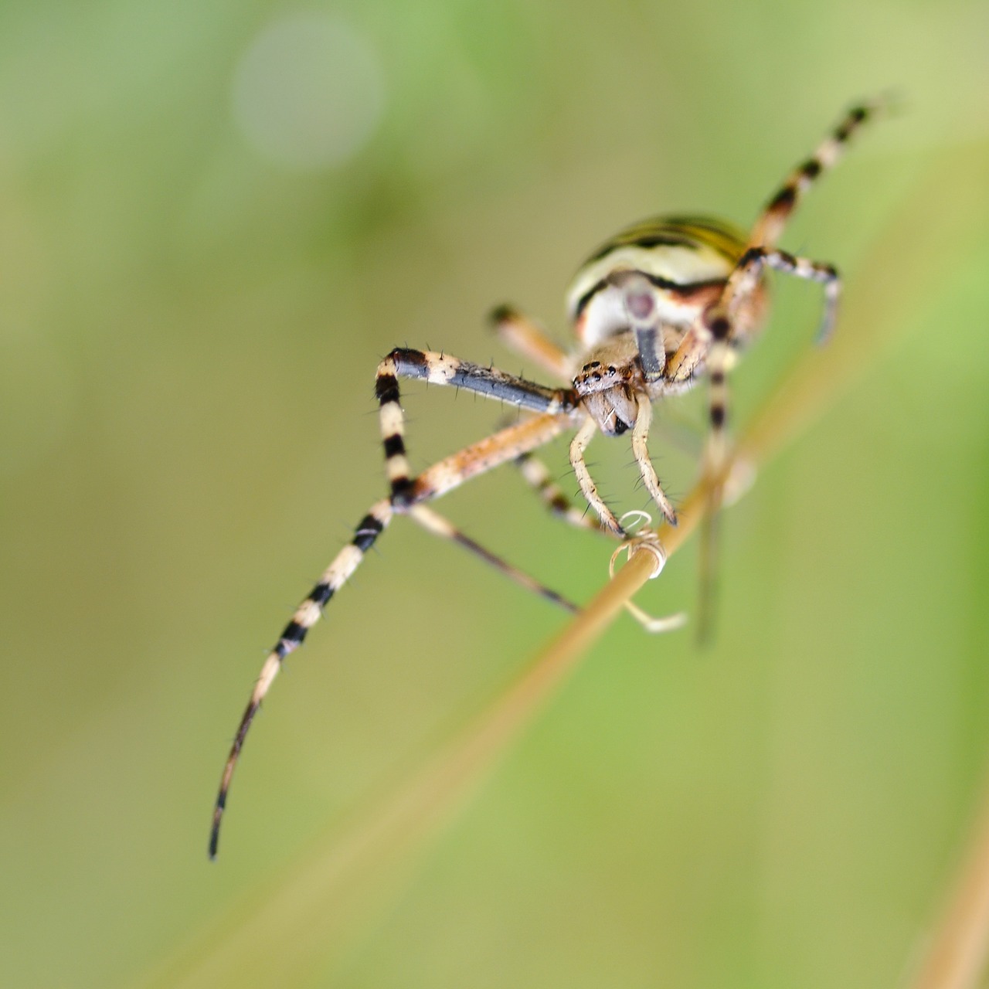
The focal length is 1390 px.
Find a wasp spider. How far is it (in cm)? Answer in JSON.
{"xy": [613, 382], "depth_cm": 5.0}
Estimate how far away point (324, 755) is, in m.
0.074
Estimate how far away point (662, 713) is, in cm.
6.7
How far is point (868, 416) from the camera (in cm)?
6.7
